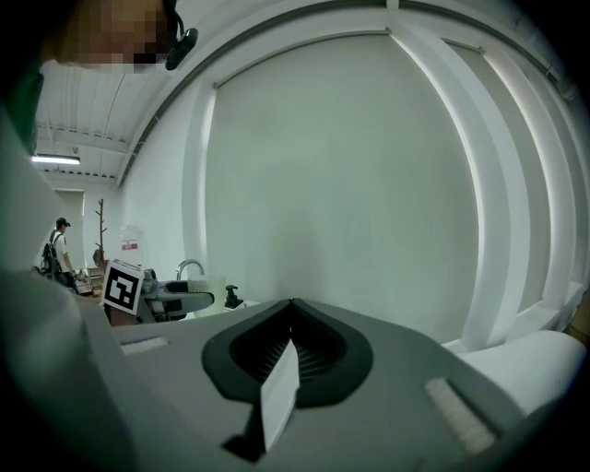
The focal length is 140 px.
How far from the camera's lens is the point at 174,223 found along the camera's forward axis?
82.0 centimetres

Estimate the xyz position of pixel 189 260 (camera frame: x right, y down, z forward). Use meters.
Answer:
(-0.500, 0.126, 0.566)

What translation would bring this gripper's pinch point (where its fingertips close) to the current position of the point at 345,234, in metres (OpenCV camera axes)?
(0.218, -0.050, 0.455)

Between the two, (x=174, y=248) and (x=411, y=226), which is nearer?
(x=411, y=226)

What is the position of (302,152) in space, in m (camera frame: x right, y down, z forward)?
(0.040, -0.395, 0.619)

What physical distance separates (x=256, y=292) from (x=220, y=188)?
68.1 cm

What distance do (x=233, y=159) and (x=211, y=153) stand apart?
27.6cm

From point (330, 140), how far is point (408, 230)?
523mm

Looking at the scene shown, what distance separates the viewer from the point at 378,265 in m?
0.52

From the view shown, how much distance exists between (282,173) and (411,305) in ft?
2.81

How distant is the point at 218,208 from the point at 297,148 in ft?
1.98

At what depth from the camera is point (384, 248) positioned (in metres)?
0.51

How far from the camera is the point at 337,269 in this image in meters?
0.57

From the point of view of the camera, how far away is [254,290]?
2.396ft

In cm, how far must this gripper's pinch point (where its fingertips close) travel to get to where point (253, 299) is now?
74.0

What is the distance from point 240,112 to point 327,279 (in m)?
1.21

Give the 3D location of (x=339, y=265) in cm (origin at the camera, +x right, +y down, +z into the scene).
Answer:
(19.2, 13.7, 57.1)

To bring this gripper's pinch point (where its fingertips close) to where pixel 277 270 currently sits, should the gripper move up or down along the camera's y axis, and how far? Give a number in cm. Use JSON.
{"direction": "down", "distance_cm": 13.0}

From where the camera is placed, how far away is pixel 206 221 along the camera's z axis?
87.0cm

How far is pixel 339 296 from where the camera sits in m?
0.57

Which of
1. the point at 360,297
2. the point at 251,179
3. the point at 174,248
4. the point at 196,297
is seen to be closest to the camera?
the point at 196,297

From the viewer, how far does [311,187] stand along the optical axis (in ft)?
2.00

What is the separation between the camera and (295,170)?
2.078 ft

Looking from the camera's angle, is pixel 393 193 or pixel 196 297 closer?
pixel 196 297

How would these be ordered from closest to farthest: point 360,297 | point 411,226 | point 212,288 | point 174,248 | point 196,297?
point 196,297, point 212,288, point 411,226, point 360,297, point 174,248

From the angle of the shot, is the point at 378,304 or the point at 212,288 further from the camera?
the point at 378,304

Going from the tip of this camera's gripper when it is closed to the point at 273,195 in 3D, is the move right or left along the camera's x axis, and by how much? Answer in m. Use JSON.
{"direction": "left", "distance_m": 0.099}
